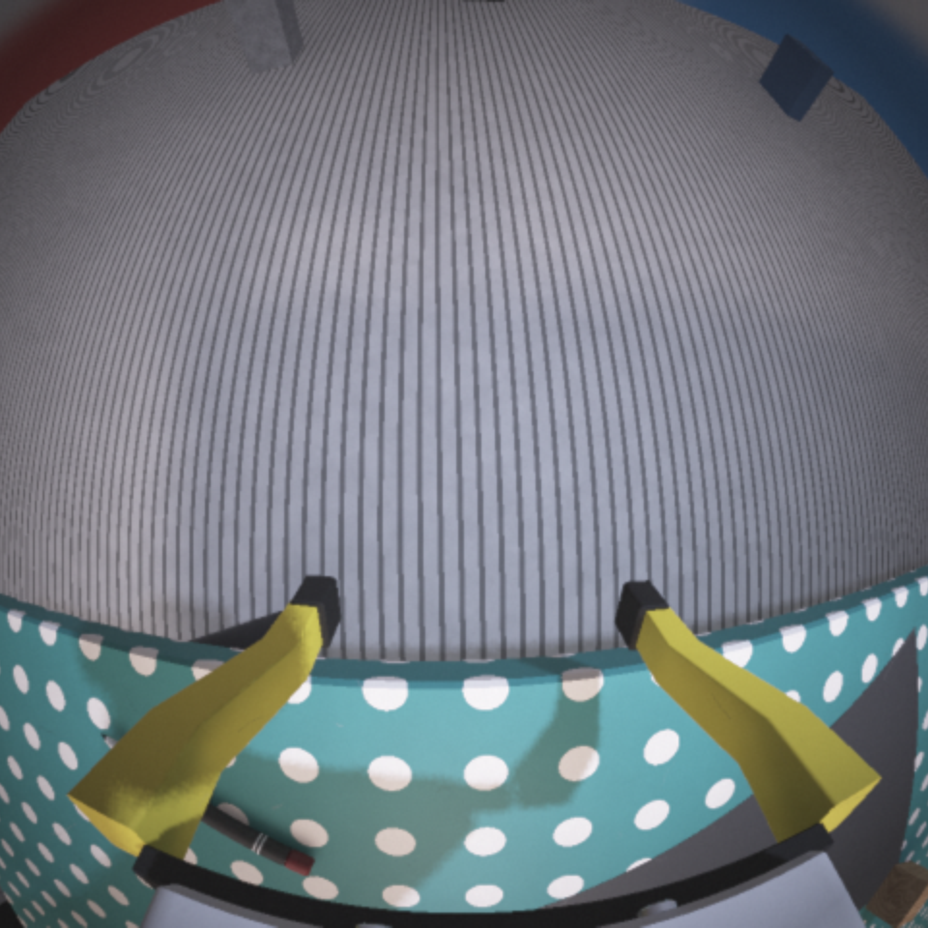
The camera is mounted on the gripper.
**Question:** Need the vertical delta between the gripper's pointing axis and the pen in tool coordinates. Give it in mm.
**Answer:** down 84 mm

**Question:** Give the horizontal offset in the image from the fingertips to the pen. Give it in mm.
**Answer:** left 80 mm

